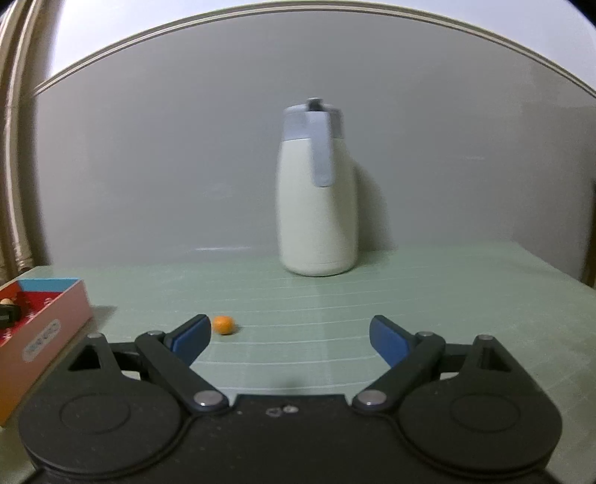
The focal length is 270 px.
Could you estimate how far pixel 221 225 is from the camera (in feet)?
1.86

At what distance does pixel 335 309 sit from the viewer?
344mm

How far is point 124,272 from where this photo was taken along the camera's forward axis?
512 millimetres

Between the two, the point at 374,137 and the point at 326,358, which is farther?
the point at 374,137

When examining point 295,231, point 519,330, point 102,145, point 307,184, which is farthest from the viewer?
point 102,145

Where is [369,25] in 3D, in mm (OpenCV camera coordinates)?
(173, -500, 435)

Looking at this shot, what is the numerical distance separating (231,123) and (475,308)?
1.763 feet

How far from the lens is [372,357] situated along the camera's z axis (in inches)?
9.71

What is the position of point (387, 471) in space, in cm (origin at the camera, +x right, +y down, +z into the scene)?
(1.8, 4.0, 3.7)

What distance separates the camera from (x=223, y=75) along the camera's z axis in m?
0.48

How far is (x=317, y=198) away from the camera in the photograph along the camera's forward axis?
0.41 metres

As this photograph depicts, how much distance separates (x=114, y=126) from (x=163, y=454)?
27.86 inches

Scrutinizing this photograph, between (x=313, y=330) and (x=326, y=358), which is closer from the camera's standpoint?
(x=326, y=358)

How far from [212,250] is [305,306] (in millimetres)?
302

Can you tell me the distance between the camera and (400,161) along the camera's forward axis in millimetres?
517

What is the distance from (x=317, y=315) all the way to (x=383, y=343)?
21.8cm

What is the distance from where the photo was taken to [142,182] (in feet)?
1.81
